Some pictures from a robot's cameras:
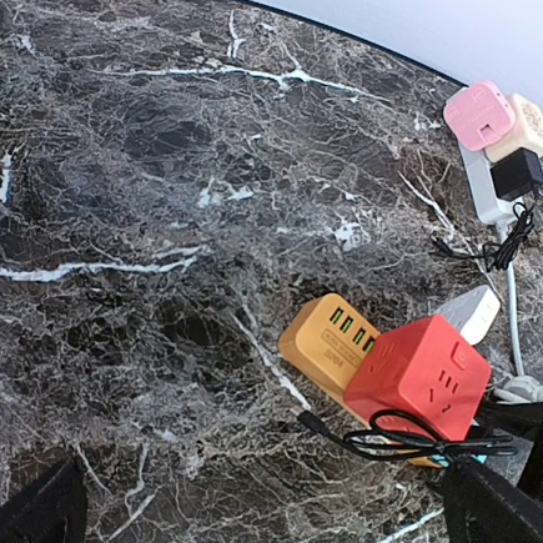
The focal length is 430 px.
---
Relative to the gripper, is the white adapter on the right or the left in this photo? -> right
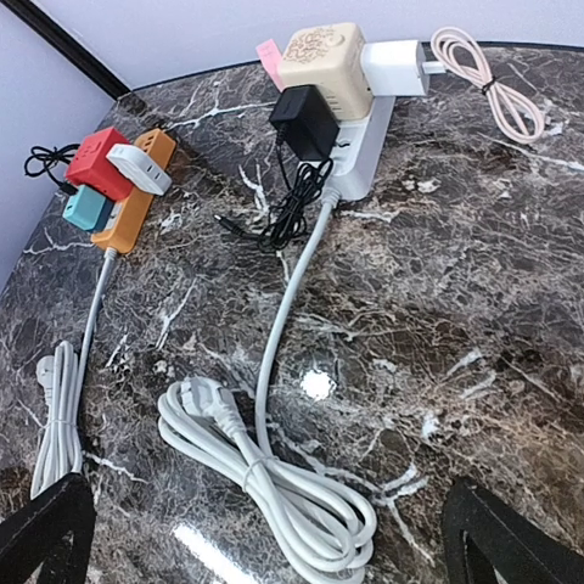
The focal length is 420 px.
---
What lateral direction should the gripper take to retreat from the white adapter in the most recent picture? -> right
